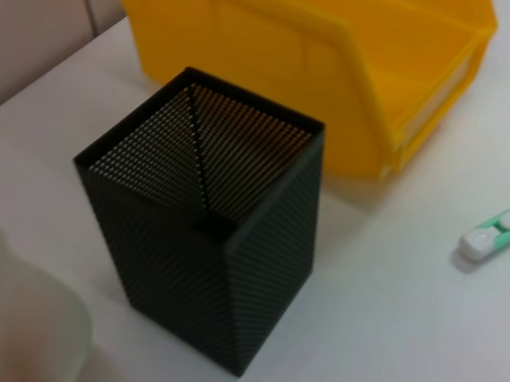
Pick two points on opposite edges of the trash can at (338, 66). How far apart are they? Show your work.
Real size ~ 23.1 cm
Edge pixels: (142, 66), (479, 66)
Size in the image = 479 - 142 = 337 px
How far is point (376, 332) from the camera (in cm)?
27.2
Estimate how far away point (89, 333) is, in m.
0.219
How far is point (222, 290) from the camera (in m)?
0.201
